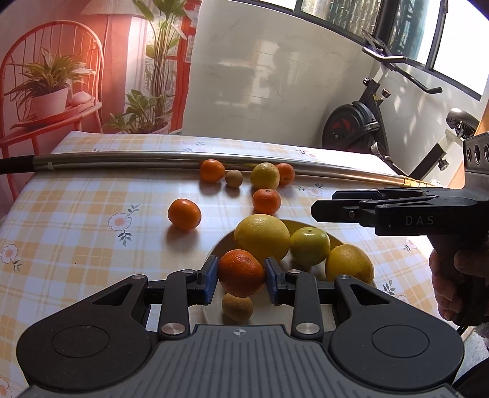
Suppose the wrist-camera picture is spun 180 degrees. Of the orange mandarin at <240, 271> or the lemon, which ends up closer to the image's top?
The orange mandarin.

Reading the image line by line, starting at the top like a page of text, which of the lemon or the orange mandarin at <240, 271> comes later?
The orange mandarin.

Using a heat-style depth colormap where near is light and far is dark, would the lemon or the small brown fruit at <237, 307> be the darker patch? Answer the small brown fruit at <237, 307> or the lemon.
The lemon.

